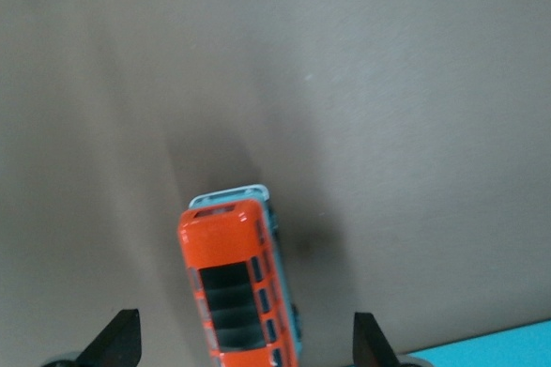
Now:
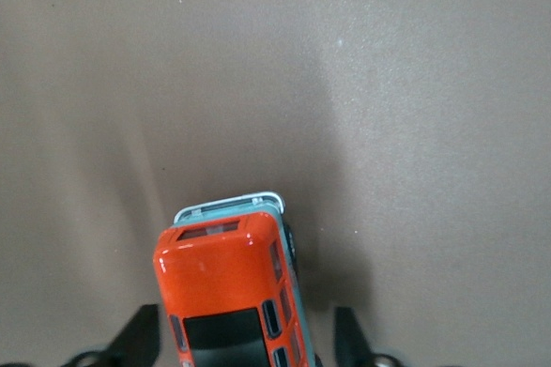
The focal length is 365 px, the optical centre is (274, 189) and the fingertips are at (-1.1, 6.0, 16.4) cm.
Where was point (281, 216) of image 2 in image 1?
[266, 201]
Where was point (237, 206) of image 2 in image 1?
[234, 195]
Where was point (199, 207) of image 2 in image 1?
[208, 196]
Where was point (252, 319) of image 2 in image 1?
[242, 269]
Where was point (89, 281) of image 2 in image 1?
[127, 249]
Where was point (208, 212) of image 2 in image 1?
[214, 199]
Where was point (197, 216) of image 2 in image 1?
[206, 202]
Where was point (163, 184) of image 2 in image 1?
[181, 179]
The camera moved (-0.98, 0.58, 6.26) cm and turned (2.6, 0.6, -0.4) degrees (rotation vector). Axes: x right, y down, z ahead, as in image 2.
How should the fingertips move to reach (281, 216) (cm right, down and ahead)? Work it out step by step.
In image 1: (266, 201)
Lens distortion: small
With the camera's turn undone = (266, 201) rotated by (-2.6, -0.6, 0.4) degrees = (262, 218)
Shift in x = 262 − 281 = -19 px
Pixels from centre = 262 − 274 = -12 px
Depth = (focal length × move right − pixels from centre × move ahead) / shift = (365 × (-0.98) − (-12) × 6.26) / (-19) = (-357.7 − (-75.12)) / (-19) = -282.58 / (-19) = 14.9 cm
Right of the camera = (x − centre x) × depth / focal length = (281 − 274) × 14.9 / 365 = 0.3 cm
Down from the camera = (y − centre y) × depth / focal length = (216 − 189) × 14.9 / 365 = 1.1 cm
Offset = (right, down, depth) − fingertips = (0.3, 1.1, 14.9) − (-1.1, 6.0, 16.4) = (1.4, -4.9, -1.5) cm
Between the fingers? no
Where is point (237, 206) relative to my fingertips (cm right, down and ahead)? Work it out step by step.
In image 1: (234, 195)
Lens distortion: small
With the camera's turn undone = (234, 195) rotated by (-2.6, -0.6, 0.4) degrees = (230, 211)
Shift in x = 230 − 237 = -7 px, too small to triangulate
Depth by eye ≈ 15.4 cm
Right of the camera = (x − centre x) × depth / focal length = (237 − 274) × 15.4 / 365 = -1.6 cm
Down from the camera = (y − centre y) × depth / focal length = (206 − 189) × 15.4 / 365 = 0.7 cm
Offset = (right, down, depth) − fingertips = (-1.6, 0.7, 15.4) − (-1.1, 6.0, 16.4) = (-0.5, -5.3, -1.0) cm
Between the fingers? no
